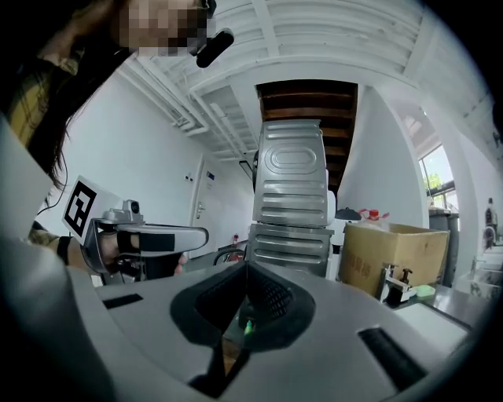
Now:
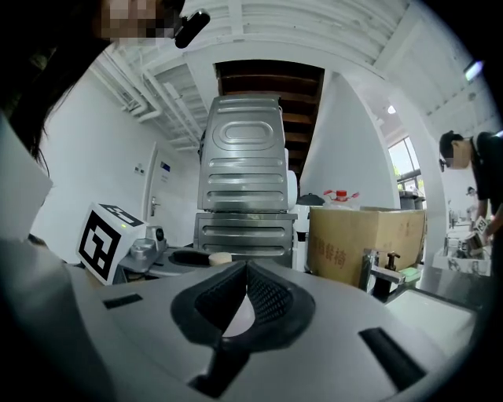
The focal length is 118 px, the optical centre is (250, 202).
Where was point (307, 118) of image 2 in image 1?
[344, 132]
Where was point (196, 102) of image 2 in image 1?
[238, 118]
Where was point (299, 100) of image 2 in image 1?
[336, 116]
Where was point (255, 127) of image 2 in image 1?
[300, 153]
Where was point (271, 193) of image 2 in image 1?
[313, 211]
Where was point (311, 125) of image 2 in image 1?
[348, 139]
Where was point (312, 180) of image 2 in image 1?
[349, 193]
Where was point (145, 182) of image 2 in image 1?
[194, 189]
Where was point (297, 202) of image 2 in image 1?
[335, 217]
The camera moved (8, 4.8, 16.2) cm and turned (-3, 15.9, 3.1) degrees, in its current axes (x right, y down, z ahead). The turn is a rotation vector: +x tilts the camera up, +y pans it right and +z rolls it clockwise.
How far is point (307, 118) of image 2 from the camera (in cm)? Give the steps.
Match in image 1: (344, 132)
Lens distortion: too large to triangulate
Depth by eye ~ 133.0 cm
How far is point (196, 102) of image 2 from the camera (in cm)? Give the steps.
Match in image 1: (238, 118)
Lens distortion: too large to triangulate
Depth by eye ~ 143.2 cm
